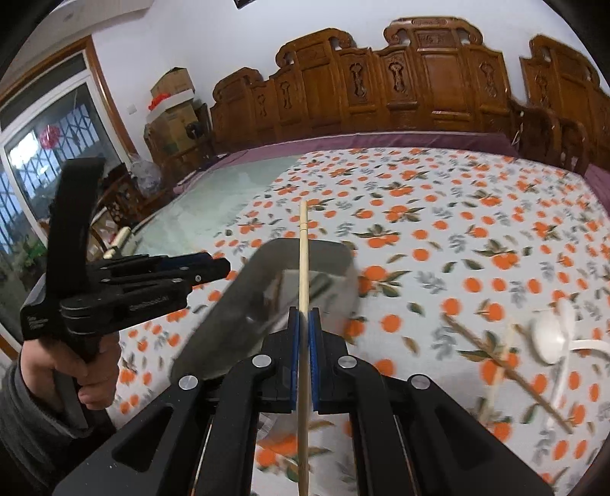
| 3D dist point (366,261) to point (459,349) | 15.6 centimeters |
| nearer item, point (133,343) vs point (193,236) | Point (133,343) |
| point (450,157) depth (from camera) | 42.9 centimeters |
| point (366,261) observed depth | 28.6 centimeters |
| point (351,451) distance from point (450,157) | 57.0 centimeters |
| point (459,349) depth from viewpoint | 16.8 centimeters |
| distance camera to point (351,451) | 13.7 centimeters |
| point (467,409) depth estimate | 12.6 centimeters |
